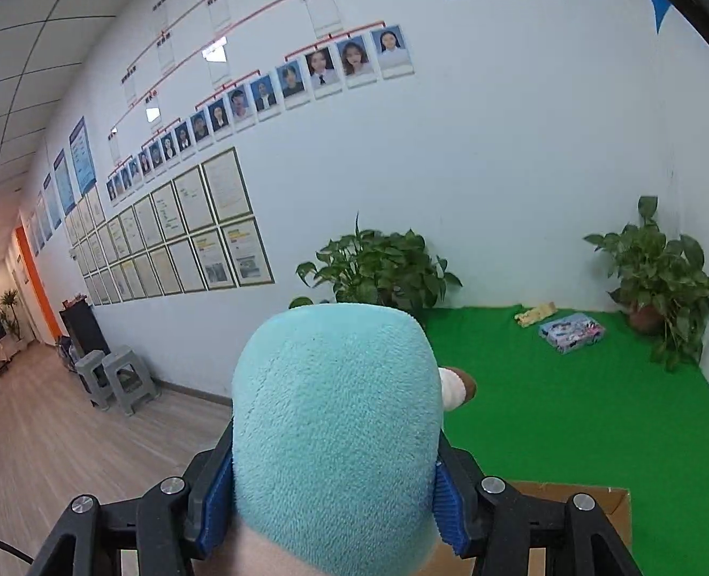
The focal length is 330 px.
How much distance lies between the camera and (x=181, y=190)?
5.387 ft

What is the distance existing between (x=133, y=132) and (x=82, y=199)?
1.32 meters

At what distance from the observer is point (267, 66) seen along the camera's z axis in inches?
46.16

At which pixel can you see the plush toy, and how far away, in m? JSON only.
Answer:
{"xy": [335, 434], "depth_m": 0.082}

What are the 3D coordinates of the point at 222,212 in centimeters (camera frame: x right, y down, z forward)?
(-66.3, -40.5, 157.3)

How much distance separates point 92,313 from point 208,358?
239.5 centimetres

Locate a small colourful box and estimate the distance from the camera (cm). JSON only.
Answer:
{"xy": [571, 332], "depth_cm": 94.5}

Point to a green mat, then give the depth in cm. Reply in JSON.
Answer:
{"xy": [573, 407], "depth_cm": 68.3}

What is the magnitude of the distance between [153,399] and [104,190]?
6.422ft

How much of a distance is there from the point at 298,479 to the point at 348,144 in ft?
4.17

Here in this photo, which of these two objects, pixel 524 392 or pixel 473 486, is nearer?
pixel 473 486

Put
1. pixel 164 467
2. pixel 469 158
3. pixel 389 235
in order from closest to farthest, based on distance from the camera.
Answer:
pixel 469 158, pixel 389 235, pixel 164 467

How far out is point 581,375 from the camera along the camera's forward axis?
2.560 ft

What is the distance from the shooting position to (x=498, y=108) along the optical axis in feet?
3.04

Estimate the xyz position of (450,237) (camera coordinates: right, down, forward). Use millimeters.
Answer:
(356, -191, 1183)

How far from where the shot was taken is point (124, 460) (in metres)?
1.82

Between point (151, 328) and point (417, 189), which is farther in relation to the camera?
point (151, 328)

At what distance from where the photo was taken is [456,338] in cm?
113.7

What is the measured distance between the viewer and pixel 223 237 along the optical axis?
1.64m

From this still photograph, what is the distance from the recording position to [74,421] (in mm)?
2429
